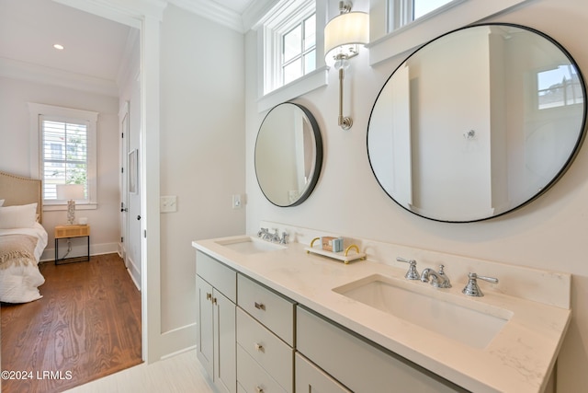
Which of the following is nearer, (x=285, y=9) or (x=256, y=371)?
(x=256, y=371)

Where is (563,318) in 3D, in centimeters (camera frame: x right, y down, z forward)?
(74, 33, 72)

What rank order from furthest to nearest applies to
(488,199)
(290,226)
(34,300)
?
(34,300)
(290,226)
(488,199)

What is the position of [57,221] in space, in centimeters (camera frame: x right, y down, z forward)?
(-392, 41, 435)

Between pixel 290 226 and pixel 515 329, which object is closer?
pixel 515 329

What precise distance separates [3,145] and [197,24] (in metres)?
4.11

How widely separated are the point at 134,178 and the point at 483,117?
3621mm

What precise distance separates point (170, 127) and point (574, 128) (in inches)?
83.4

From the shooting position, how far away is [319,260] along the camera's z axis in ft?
4.34

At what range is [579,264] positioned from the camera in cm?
76

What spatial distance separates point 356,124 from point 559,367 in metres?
1.18

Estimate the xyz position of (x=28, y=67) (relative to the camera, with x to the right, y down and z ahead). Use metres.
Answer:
(-4.01, -1.94, 3.96)

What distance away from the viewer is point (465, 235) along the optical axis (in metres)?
1.00

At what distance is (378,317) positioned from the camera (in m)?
0.73

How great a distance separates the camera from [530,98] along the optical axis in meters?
0.82

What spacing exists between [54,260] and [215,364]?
4417 mm

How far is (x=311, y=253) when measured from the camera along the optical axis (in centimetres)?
145

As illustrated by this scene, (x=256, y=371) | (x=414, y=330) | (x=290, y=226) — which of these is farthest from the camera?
(x=290, y=226)

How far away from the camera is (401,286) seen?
3.36 feet

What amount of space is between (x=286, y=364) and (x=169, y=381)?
121 centimetres

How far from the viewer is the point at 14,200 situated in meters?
3.89

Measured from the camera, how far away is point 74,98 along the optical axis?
14.6 feet

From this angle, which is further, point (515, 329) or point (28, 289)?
point (28, 289)
